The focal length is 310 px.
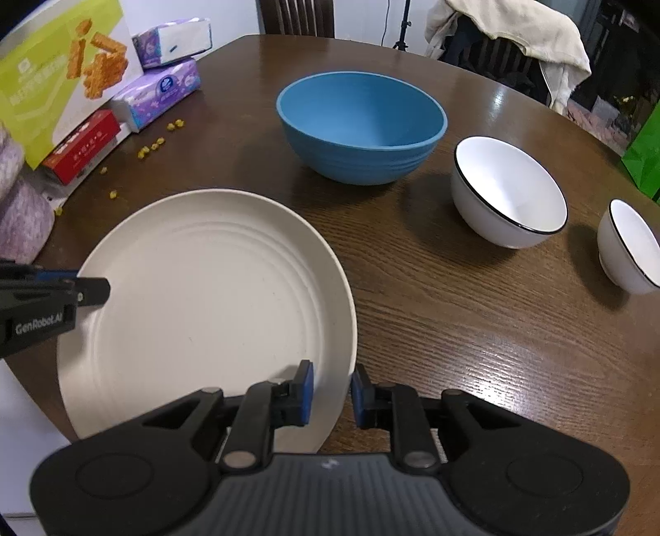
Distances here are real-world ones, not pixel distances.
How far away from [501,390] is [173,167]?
38.8 cm

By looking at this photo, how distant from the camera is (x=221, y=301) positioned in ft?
0.59

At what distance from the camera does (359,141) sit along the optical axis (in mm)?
301

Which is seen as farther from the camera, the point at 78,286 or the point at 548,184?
the point at 548,184

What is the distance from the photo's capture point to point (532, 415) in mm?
191

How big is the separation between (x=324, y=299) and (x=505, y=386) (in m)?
0.16

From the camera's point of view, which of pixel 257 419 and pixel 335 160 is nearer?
pixel 257 419

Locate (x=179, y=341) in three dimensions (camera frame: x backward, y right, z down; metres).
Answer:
(-0.174, -0.096, 0.028)

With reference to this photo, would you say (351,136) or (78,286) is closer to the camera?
(78,286)

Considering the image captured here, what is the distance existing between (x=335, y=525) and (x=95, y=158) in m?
0.46

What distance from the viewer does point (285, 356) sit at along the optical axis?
16.8 centimetres

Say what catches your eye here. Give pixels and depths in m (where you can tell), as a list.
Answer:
- large cream plate [206, 297]: 0.181 m
- cloth-draped chair [515, 32]
- blue bowl [363, 107]: 0.289 m

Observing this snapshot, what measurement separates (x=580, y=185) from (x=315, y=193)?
0.40 m

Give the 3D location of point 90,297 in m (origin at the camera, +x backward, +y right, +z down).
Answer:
(-0.150, -0.153, 0.000)

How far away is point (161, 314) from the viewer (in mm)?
177

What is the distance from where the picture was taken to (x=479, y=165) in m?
0.25

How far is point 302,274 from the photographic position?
17.7 centimetres

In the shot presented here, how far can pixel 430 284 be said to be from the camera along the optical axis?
23.7cm
